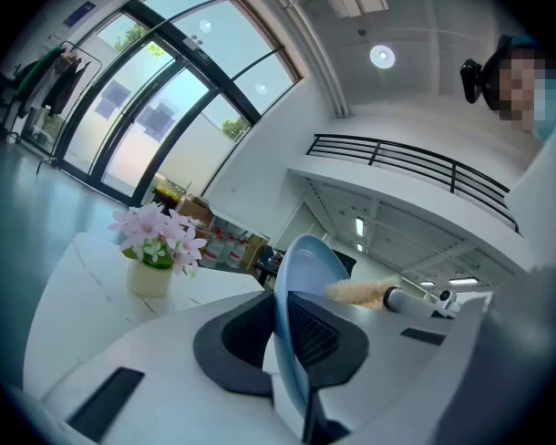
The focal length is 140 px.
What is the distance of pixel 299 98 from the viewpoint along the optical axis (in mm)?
2463

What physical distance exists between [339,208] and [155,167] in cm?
438.0

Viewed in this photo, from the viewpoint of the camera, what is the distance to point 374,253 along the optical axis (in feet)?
16.146

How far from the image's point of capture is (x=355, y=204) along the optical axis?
3158 mm

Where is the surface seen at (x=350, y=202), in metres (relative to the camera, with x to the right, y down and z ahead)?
(1.826, -0.495, 3.218)

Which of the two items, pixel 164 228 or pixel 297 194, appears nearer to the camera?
pixel 164 228

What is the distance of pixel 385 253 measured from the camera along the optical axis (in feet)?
14.140

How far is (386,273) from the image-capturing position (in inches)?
167.19

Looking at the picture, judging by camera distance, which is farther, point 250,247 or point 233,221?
point 250,247

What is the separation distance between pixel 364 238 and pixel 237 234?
14.095 feet

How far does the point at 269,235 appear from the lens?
3.562 m

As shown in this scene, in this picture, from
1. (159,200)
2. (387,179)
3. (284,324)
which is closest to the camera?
(284,324)

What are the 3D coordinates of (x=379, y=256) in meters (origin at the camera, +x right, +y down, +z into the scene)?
(4.048, 1.360, 4.676)

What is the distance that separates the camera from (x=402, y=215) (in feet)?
7.340

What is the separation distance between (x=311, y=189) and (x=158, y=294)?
13.392 ft

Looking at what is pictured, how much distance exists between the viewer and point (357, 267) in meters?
4.874

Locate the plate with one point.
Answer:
(300, 263)

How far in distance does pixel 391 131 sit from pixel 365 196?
64.82 inches
